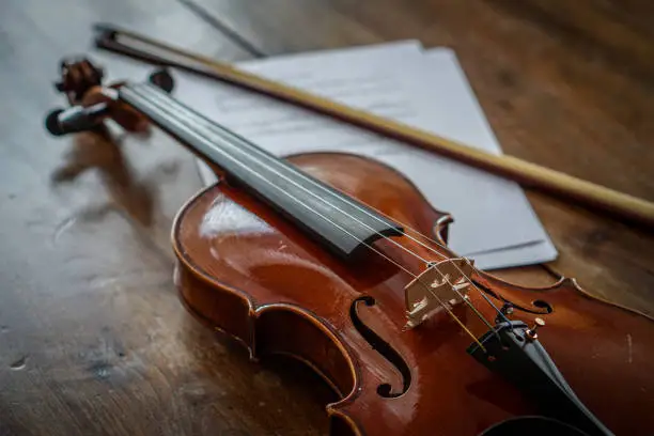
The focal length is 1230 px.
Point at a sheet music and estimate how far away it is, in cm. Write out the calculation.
Pixel: (404, 102)
Endpoints: (176, 76), (555, 249)
Size in the image = √((555 - 176)² + (249 - 76)²) = 417 px
Physical size ≈ 30.1 cm
Depth = focal length × physical size / size in the image = 1230 × 30.1 / 417 = 88.8 cm
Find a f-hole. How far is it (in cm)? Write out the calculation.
Pixel: (380, 349)
Endpoints: (355, 299), (403, 392)
Size in the image = √((403 - 355)² + (392 - 299)²) = 105 px
Physical size ≈ 5.6 cm
Depth = focal length × physical size / size in the image = 1230 × 5.6 / 105 = 65.6 cm
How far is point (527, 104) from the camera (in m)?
0.910
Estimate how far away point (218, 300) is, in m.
0.704
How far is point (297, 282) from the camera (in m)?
0.689
